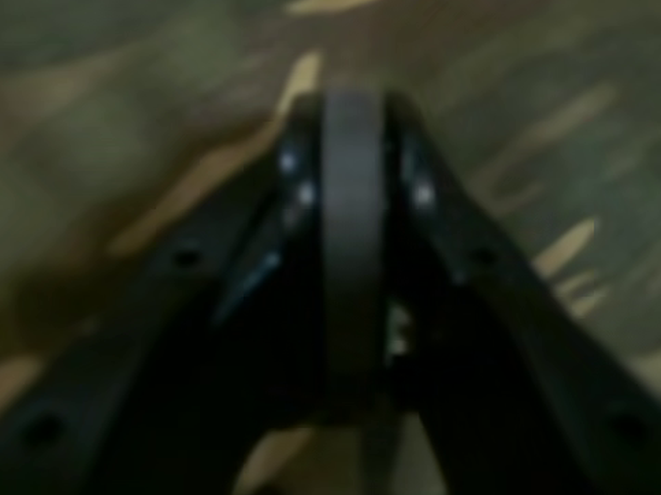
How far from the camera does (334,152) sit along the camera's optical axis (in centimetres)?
10.2

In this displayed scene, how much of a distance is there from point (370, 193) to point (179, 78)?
0.175 ft

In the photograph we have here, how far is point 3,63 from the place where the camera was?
0.125 meters

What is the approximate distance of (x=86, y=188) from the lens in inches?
5.07

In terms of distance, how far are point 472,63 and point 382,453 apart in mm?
76

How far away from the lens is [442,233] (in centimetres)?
8.9

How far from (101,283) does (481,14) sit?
89 mm

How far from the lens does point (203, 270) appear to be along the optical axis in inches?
3.34

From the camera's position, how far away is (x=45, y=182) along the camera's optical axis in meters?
0.127

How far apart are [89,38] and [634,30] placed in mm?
108

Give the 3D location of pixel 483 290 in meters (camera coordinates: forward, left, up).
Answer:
(0.079, -0.016, -0.004)

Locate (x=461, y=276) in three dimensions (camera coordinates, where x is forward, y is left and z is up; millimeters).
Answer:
(82, -14, -3)

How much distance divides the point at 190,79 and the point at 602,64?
83 millimetres

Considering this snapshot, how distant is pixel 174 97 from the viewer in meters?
0.134

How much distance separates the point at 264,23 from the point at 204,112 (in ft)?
0.070

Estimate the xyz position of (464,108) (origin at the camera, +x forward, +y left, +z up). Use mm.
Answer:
(144, -26, 27)

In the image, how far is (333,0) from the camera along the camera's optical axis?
0.143 meters

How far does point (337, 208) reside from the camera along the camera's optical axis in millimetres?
99
